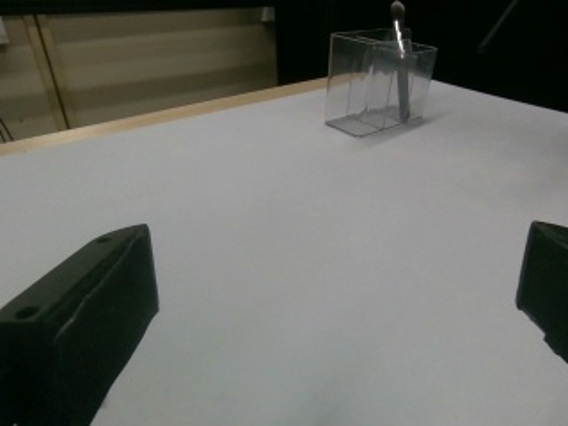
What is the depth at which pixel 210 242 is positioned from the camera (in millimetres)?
266

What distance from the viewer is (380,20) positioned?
1.07 meters

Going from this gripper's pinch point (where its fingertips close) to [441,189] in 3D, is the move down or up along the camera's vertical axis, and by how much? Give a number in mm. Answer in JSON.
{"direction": "up", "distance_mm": 29}

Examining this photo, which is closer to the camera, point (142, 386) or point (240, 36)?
point (142, 386)

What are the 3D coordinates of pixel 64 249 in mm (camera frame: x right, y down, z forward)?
(-142, 24, 255)

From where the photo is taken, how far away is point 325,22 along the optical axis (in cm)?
123.9

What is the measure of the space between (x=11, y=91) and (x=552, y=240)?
1.52m

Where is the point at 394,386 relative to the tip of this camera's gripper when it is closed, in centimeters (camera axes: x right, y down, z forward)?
(3.8, 7.4, 6.5)

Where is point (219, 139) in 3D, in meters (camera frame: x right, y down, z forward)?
(-0.069, -0.078, 0.413)

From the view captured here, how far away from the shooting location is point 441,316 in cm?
21.4

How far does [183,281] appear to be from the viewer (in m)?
0.23

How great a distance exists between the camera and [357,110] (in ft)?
1.38

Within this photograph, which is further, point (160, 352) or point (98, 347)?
point (160, 352)

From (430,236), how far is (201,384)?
0.19 m

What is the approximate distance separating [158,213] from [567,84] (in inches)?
32.61

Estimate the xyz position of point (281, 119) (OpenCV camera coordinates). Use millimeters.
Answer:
(-3, -113, 468)

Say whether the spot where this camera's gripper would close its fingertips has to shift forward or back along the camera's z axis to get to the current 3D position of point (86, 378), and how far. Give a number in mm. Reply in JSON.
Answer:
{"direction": "back", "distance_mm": 48}

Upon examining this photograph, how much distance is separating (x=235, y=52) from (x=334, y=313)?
1.73 meters

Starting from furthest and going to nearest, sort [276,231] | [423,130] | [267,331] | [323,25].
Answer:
[323,25]
[423,130]
[276,231]
[267,331]

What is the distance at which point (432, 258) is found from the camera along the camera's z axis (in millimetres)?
258

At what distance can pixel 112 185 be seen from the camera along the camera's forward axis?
326mm

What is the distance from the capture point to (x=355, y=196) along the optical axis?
1.061ft

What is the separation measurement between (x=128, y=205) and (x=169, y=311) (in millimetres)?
121

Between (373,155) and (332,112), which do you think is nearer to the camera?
(373,155)

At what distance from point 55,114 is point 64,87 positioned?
9.6cm

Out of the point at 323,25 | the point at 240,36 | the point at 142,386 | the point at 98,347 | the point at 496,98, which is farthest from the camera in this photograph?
the point at 240,36

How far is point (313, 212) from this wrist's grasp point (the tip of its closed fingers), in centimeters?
18.8
